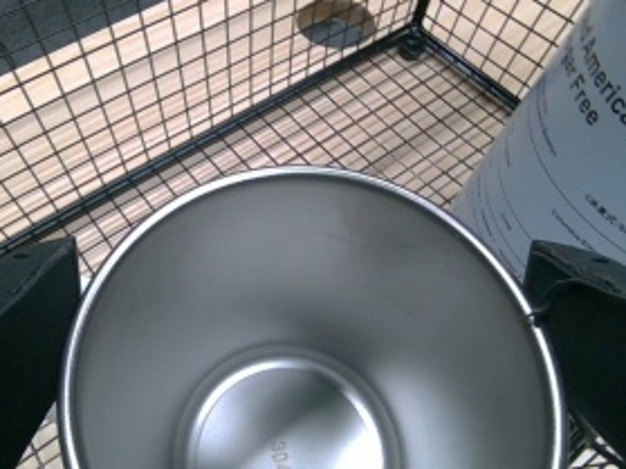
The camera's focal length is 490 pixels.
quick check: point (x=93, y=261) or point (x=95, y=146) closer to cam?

Between point (x=93, y=261) and point (x=95, y=146), the lens is nearest to point (x=93, y=261).

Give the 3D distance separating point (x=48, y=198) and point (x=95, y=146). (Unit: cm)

The distance of point (x=48, y=198) from point (x=95, y=146) is about 4.8 centimeters.

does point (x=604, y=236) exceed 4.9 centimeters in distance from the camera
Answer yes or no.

yes

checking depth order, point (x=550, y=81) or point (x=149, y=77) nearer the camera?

Between point (x=550, y=81) and point (x=149, y=77), the one more in the foreground is point (x=550, y=81).

